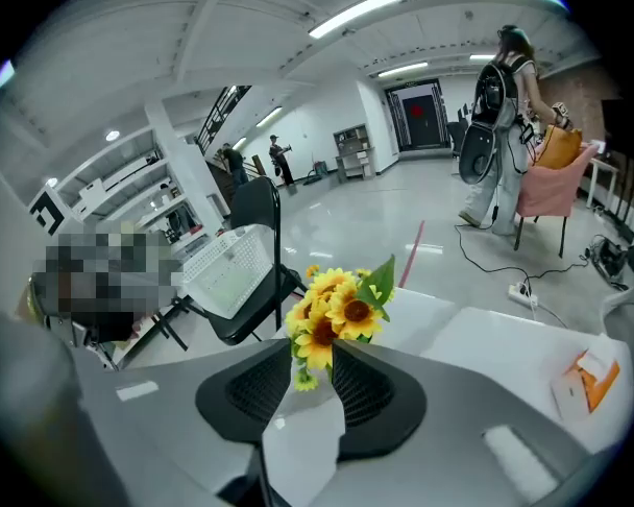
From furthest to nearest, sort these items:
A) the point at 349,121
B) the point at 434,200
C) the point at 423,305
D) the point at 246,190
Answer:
the point at 349,121 → the point at 434,200 → the point at 246,190 → the point at 423,305

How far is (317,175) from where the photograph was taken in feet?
13.48

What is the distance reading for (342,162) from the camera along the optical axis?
12.335 ft

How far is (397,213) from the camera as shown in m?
1.67

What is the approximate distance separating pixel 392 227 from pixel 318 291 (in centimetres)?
143.4

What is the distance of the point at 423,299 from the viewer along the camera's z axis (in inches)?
12.85

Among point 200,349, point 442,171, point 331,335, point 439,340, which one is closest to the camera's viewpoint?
point 331,335

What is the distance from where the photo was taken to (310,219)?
235.5 cm

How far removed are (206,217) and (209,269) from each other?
1.78 m

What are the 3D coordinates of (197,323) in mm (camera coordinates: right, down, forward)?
(-1080, 630, 1133)

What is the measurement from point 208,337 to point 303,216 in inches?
84.36

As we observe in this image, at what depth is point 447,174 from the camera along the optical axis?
2356 millimetres

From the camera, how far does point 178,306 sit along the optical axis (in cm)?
131.8

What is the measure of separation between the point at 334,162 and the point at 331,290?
454.3 centimetres

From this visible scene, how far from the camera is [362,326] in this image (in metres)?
0.18

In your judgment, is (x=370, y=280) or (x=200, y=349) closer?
(x=370, y=280)

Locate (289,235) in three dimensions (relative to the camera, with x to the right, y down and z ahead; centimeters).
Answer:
(-37.4, -24.8, 210.7)

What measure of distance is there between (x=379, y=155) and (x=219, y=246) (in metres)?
4.13

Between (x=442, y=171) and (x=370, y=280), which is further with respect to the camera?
(x=442, y=171)

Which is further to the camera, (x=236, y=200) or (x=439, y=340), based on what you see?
(x=236, y=200)

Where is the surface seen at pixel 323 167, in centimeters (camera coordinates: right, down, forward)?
(20.1, -242.5, 415.6)

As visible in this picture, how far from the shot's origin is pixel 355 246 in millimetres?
1390

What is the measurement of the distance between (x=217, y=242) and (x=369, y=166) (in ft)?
12.32
